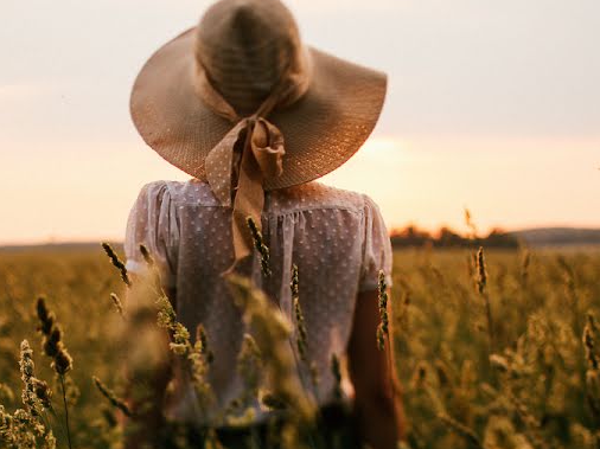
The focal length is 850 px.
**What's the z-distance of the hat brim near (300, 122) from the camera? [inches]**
54.7 inches

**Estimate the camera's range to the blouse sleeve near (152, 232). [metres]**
1.395 metres

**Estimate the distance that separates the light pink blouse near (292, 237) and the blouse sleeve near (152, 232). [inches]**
9.0 inches

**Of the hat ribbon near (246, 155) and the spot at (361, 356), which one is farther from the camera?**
the spot at (361, 356)

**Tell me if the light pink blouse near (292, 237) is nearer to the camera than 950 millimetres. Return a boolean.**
false

